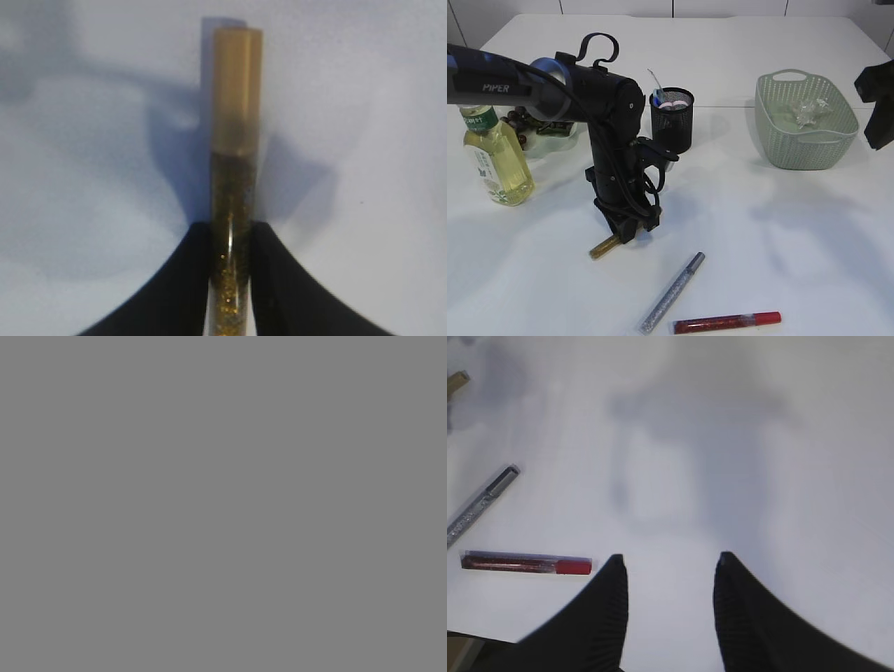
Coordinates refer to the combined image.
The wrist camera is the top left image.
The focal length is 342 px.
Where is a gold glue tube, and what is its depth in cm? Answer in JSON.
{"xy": [235, 174], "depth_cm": 9.9}
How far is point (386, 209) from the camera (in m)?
0.12
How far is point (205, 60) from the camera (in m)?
0.09
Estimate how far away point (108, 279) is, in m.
0.12
